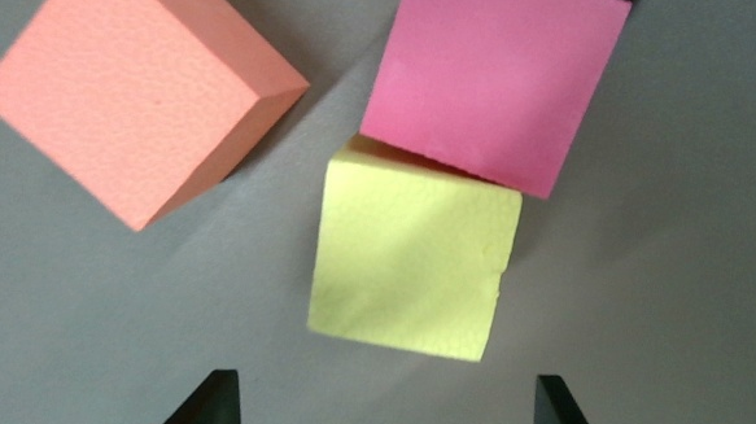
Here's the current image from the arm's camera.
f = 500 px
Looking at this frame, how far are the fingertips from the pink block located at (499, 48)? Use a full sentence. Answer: The Euclidean distance from the gripper fingertips to the pink block located at (499, 48) is 4.5 inches.
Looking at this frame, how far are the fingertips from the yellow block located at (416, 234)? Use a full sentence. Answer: The Euclidean distance from the gripper fingertips to the yellow block located at (416, 234) is 2.2 inches.
